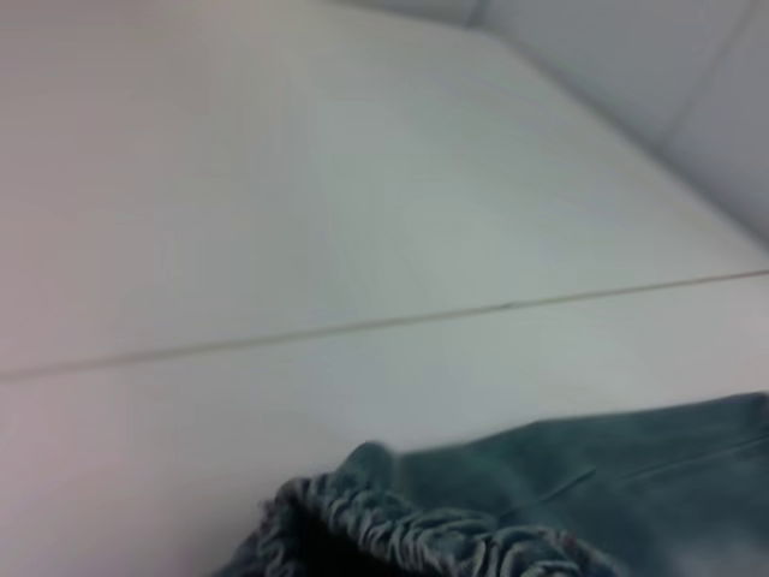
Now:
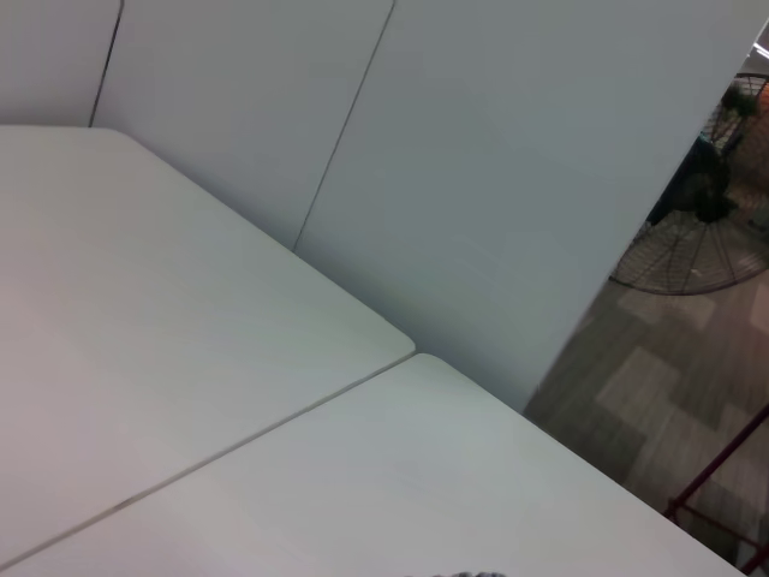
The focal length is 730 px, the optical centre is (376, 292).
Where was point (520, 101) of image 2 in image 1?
out of view
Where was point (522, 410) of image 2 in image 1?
out of view
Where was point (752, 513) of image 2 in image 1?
out of view
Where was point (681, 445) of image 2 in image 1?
out of view
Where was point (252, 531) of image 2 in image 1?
[615, 365]
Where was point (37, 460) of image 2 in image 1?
[431, 261]
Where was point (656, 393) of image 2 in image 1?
out of view
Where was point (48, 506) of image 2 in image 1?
[442, 294]
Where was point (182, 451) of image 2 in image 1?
[547, 288]
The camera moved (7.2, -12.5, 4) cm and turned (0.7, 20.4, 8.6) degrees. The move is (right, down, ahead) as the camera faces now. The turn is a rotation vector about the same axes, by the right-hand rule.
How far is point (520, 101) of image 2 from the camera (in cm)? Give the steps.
Same point in image 1: out of view, so can't triangulate
Depth by eye ~ 82.3 cm
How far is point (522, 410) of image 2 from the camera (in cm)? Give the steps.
Same point in image 1: out of view, so can't triangulate
Depth by eye ~ 91.6 cm
